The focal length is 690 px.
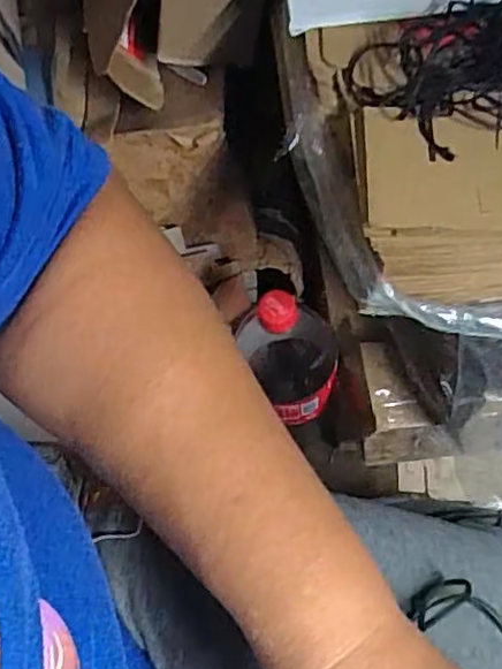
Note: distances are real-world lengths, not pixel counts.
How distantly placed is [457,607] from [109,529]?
15.8cm

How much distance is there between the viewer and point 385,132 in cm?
40.8

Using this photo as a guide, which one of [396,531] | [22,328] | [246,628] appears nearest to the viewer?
[246,628]

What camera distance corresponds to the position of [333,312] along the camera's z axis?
2.090 feet

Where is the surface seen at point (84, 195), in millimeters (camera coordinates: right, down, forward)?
(-60, -50, 261)

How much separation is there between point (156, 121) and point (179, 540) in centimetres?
37.3

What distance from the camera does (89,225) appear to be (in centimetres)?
26.0

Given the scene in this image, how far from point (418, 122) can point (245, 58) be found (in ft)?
0.604

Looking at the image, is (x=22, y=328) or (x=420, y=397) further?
(x=420, y=397)

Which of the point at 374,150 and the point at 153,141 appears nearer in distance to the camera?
the point at 374,150

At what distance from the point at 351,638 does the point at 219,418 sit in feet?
0.282

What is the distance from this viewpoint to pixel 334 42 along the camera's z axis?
17.05 inches

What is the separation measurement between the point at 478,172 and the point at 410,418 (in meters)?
0.261

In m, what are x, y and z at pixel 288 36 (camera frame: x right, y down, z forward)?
(0.024, -0.180, 0.441)

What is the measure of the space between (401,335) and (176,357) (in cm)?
41.8

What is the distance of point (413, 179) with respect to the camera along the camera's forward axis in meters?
0.392

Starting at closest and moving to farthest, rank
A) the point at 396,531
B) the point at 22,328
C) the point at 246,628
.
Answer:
the point at 246,628, the point at 22,328, the point at 396,531

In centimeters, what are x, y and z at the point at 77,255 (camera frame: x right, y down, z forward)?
(-6.1, -2.7, 25.3)

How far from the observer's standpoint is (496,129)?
401 millimetres

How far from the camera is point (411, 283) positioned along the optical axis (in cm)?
39.1

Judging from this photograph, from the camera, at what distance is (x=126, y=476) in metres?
0.244

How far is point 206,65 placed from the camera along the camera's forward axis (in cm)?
55.5
